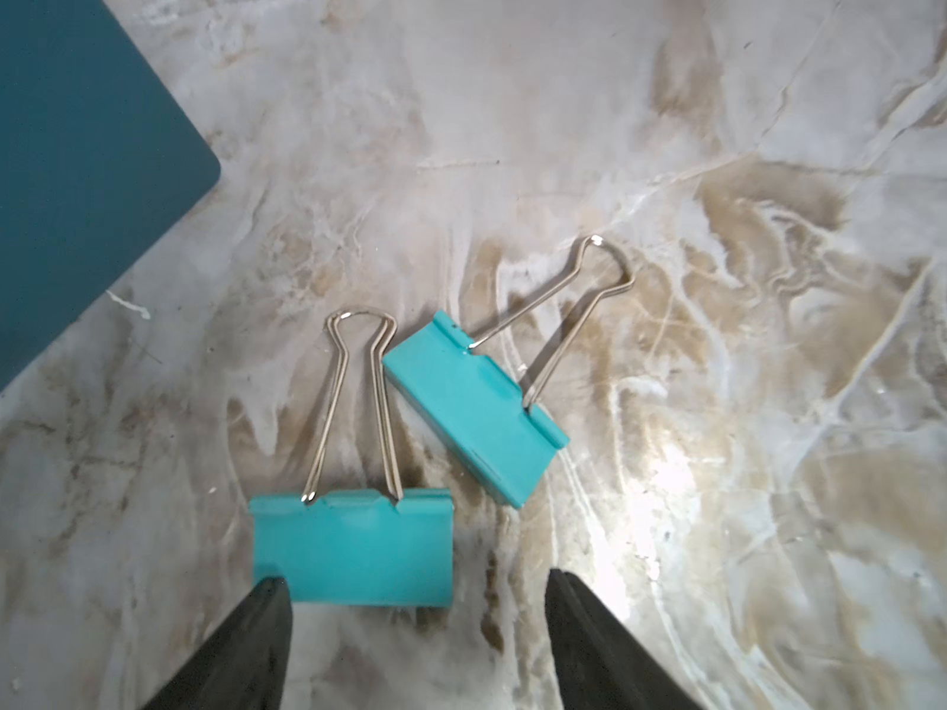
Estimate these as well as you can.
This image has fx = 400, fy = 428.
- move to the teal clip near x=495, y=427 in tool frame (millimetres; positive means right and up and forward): [+20, +27, +26]
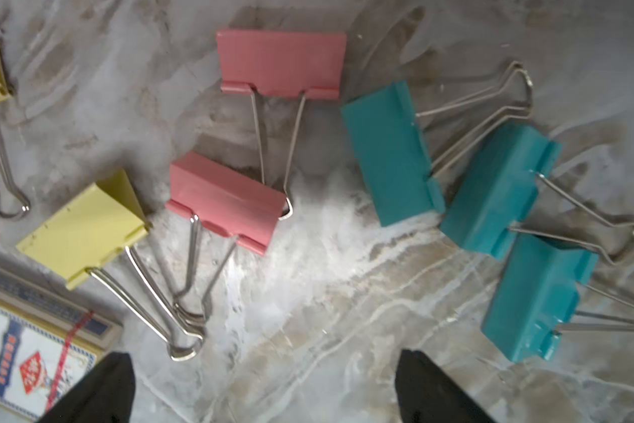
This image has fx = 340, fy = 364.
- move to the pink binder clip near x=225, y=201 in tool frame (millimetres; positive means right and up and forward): [-19, +12, +65]
